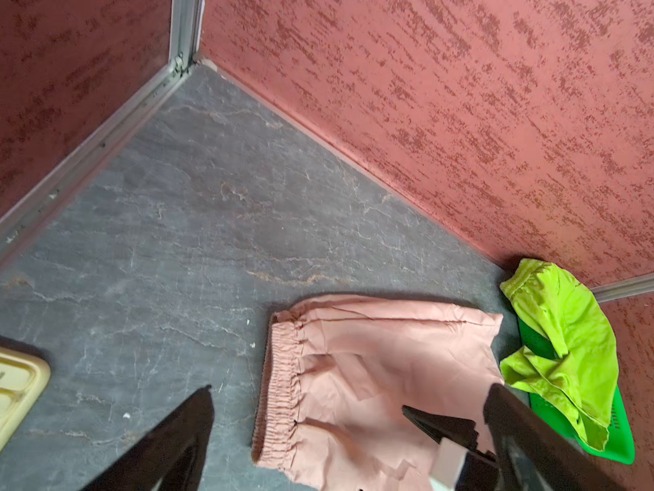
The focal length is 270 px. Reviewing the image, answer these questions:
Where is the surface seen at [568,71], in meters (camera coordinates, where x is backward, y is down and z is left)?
(-0.391, -0.249, -0.371)

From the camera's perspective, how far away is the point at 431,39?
16.30 inches

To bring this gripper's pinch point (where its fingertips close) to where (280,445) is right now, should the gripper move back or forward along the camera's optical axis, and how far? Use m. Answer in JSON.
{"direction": "forward", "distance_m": 0.216}

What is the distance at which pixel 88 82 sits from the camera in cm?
36.8

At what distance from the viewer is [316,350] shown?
0.376 meters

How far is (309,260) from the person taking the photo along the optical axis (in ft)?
1.532

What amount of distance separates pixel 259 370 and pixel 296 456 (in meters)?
0.103

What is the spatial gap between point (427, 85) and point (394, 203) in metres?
0.237

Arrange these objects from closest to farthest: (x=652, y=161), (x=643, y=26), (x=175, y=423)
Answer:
(x=175, y=423), (x=643, y=26), (x=652, y=161)

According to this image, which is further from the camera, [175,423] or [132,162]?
[132,162]

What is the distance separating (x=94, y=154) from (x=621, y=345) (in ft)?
4.033

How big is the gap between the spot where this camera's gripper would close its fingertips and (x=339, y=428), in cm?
31.0

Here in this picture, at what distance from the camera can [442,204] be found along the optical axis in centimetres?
67.4

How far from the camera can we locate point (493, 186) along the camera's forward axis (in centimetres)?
58.9

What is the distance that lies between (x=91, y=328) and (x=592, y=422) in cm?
81.2

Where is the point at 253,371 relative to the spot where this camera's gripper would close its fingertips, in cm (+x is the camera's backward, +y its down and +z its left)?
(-27.3, 10.2, 10.0)

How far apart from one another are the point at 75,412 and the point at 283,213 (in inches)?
12.69

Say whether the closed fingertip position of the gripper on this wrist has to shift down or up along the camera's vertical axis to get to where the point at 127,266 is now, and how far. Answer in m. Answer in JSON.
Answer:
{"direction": "up", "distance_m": 0.027}

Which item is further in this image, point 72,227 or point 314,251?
point 314,251

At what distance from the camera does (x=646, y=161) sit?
457mm

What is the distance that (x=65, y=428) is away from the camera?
0.908 feet

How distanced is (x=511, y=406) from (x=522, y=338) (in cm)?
74.7

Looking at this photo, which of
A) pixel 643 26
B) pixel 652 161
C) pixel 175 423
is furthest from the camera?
pixel 652 161

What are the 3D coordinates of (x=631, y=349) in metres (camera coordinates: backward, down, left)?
(-0.679, 0.263, -0.823)

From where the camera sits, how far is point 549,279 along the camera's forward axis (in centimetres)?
63.4

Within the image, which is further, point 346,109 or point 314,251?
point 346,109

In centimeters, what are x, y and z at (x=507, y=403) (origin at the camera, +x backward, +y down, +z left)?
(-7.9, 4.5, -5.5)
